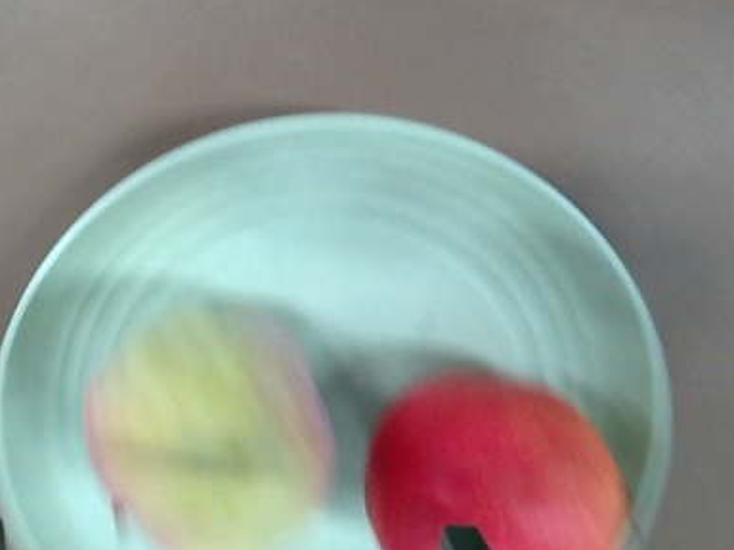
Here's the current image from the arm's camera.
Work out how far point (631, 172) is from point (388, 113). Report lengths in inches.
3.4 inches
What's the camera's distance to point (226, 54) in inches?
9.2 inches
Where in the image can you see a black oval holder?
Not in the image
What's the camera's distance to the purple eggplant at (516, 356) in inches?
Purple eggplant not visible
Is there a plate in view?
Yes
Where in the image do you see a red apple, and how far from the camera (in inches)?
(496, 491), 8.3 inches
